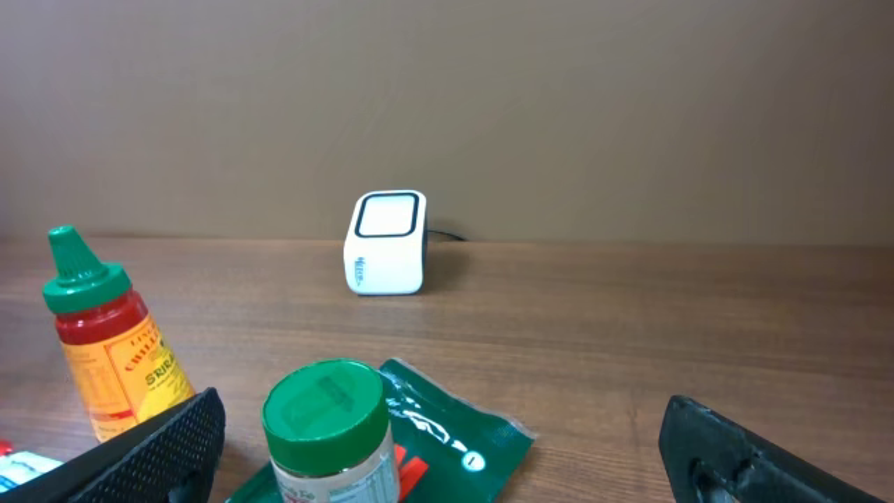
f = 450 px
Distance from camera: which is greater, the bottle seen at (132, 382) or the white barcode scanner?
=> the white barcode scanner
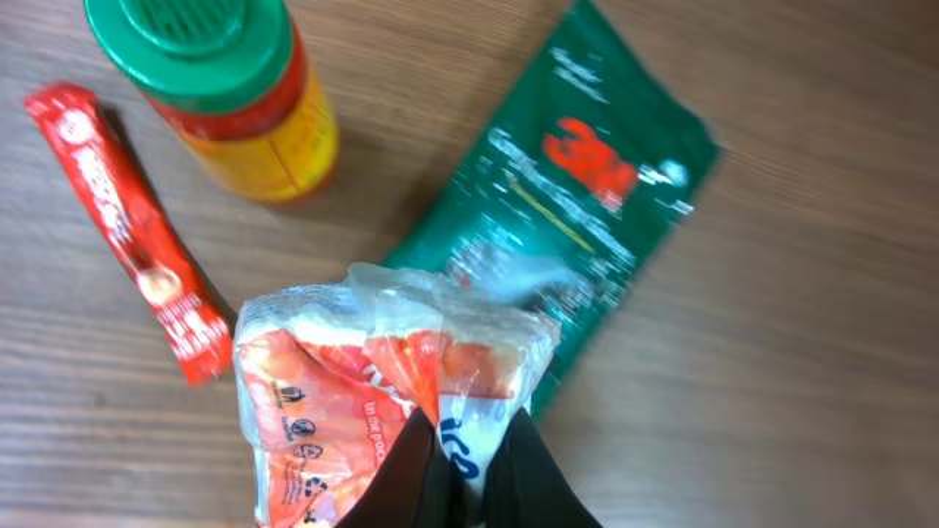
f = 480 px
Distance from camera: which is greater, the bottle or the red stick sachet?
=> the red stick sachet
